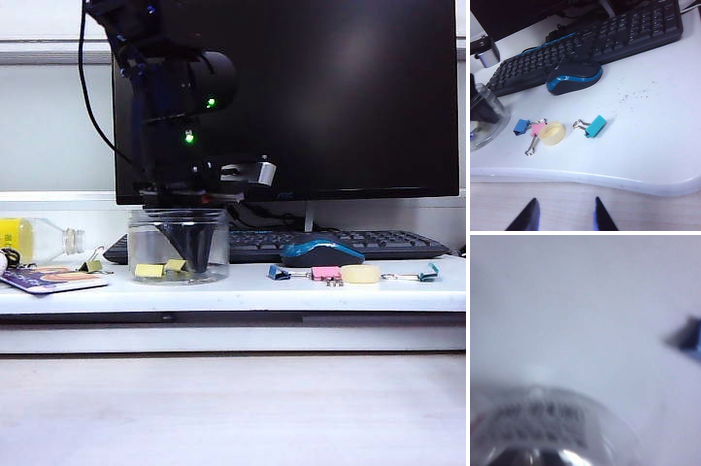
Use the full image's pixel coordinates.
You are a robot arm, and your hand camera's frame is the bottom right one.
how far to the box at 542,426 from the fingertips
6 mm.
